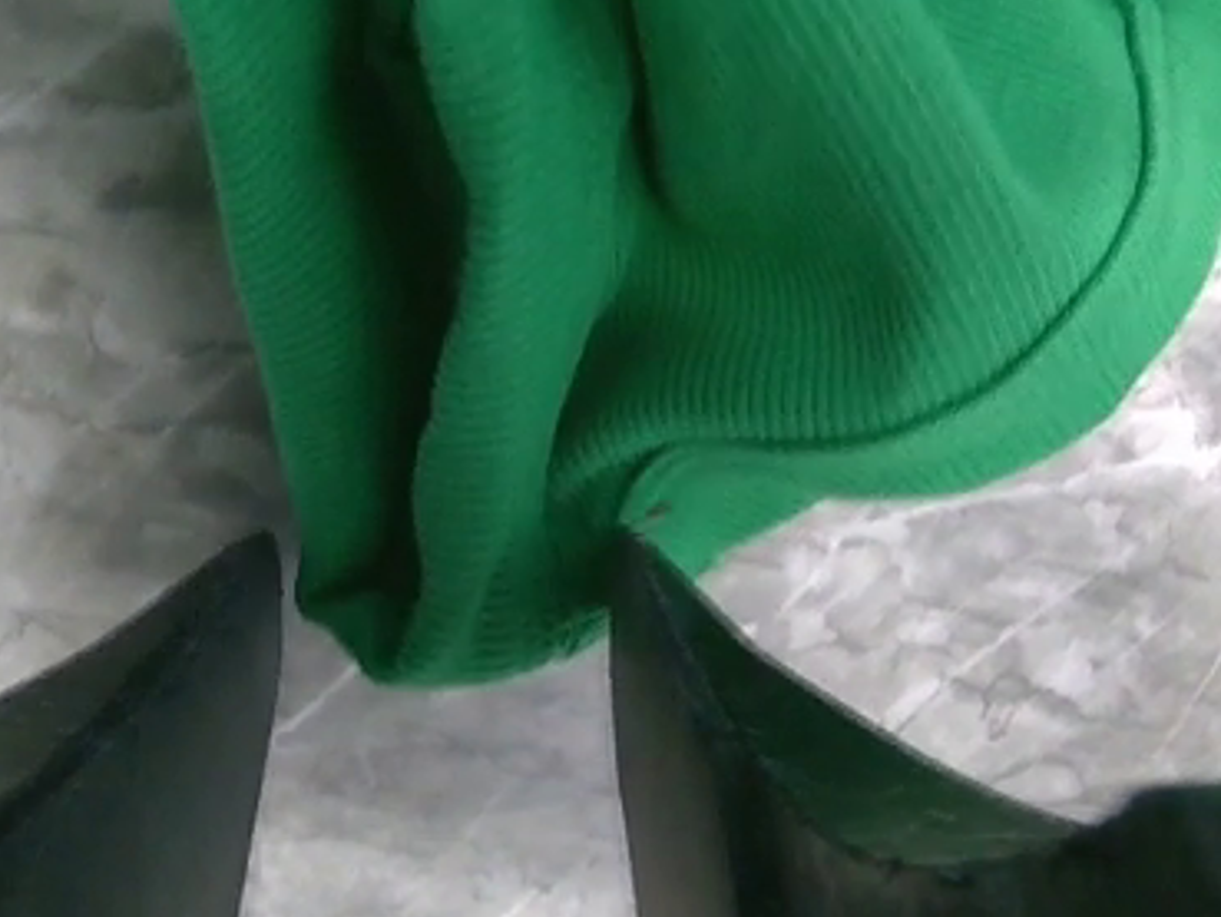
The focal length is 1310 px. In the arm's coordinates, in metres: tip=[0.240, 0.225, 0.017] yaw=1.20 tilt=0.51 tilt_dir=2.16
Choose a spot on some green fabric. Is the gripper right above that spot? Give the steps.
Green fabric: pixel (742, 34)
Where the gripper would land: (439, 568)
Offset right in the picture ≈ 0.022 m
Offset up in the picture ≈ 0.062 m
Picture right, in the arm's axes = (cos(yaw), sin(yaw)) = (cos(1.20), sin(1.20)) = (0.362, 0.932)
Picture up, in the arm's axes = (-sin(yaw), cos(yaw)) = (-0.932, 0.362)
Move = offset right * picture right + offset up * picture up = 0.022 * (0.362, 0.932) + 0.062 * (-0.932, 0.362) = (-0.050, 0.043) m
Target = tip + move = (0.240, 0.225) + (-0.050, 0.043) = (0.190, 0.268) m
Distance to move = sqrt((-0.050)^2 + 0.043^2) = 0.066 m
Lined up (within 0.02 m)? 0.066 >= 0.02, so no
